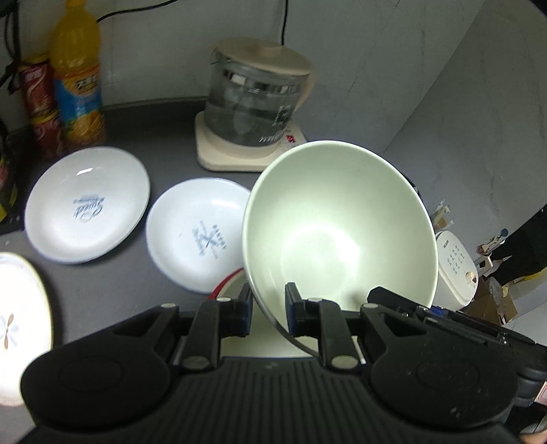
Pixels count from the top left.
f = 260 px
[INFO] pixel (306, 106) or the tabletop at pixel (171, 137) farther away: pixel (306, 106)
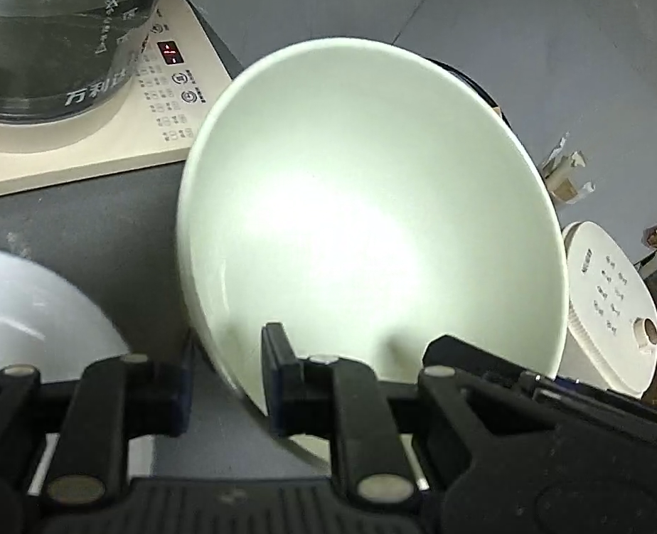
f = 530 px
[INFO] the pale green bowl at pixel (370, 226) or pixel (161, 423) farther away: the pale green bowl at pixel (370, 226)
